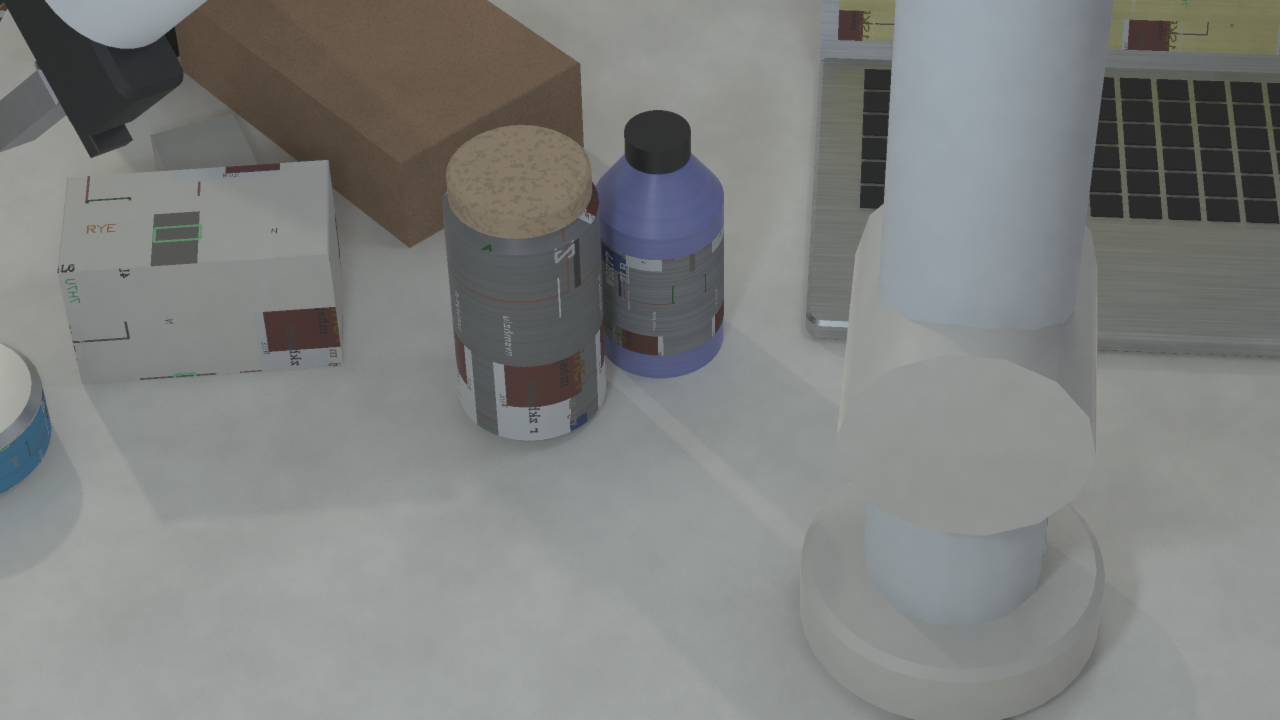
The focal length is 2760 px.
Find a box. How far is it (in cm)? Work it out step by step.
Position in the image: (202, 271)
Edges: (59, 281), (340, 262)
Size in pixels = √((340 − 59)² + (281 − 262)²) = 282 px
Real size ≈ 12.9 cm
Depth = focal length × real size ÷ size in pixels = 2760 × 12.9 ÷ 282 = 126.3 cm
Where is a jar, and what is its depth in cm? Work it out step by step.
Position in the image: (525, 282)
Edges: (516, 125), (533, 439)
Size in pixels = √((533 − 516)² + (439 − 125)²) = 314 px
Real size ≈ 14.8 cm
Depth = focal length × real size ÷ size in pixels = 2760 × 14.8 ÷ 314 = 130.1 cm
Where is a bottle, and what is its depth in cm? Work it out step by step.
Position in the image: (661, 252)
Edges: (601, 244), (723, 244)
Size in pixels = 723 − 601 = 122 px
Real size ≈ 5.6 cm
Depth = focal length × real size ÷ size in pixels = 2760 × 5.6 ÷ 122 = 126.7 cm
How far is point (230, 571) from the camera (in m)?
1.223
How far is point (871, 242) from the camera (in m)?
1.101
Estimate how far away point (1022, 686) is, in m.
1.139
